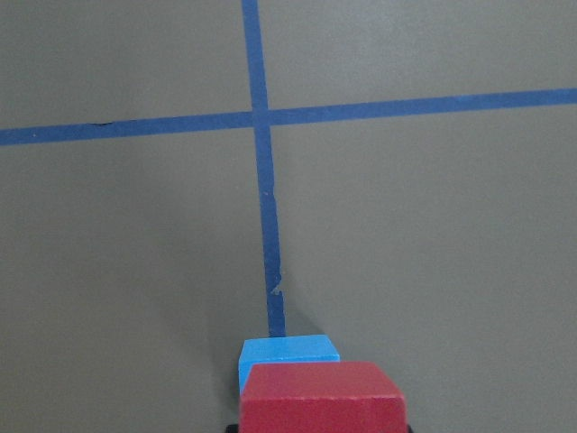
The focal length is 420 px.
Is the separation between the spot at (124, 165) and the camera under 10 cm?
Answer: no
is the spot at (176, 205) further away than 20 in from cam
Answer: no
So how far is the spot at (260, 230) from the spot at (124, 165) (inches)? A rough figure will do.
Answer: I'd say 3 in.
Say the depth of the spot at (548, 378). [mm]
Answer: About 245 mm.
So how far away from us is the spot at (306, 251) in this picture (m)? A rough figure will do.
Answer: Maybe 0.25 m.
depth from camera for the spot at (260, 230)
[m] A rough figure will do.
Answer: That's 0.25 m.
